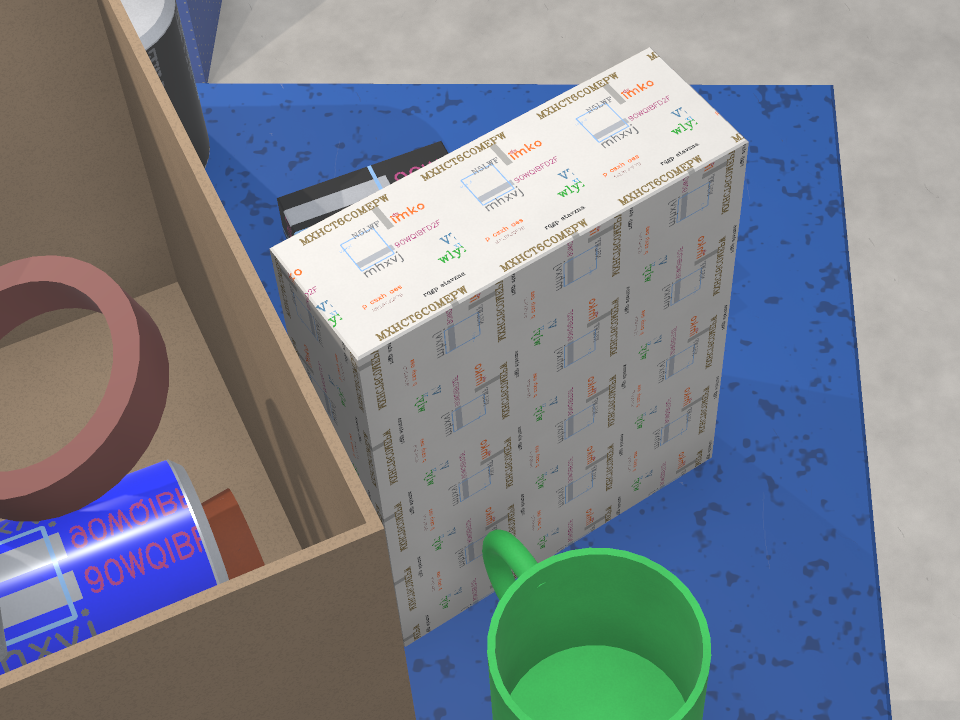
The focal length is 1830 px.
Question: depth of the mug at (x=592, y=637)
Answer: 76.9 centimetres.

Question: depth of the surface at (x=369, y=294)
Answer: 62.4 centimetres.

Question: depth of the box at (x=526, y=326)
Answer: 65.7 centimetres.

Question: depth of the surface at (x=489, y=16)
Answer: 221.5 centimetres.

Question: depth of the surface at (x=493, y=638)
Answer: 69.2 centimetres.

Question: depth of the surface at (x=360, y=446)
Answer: 66.7 centimetres.

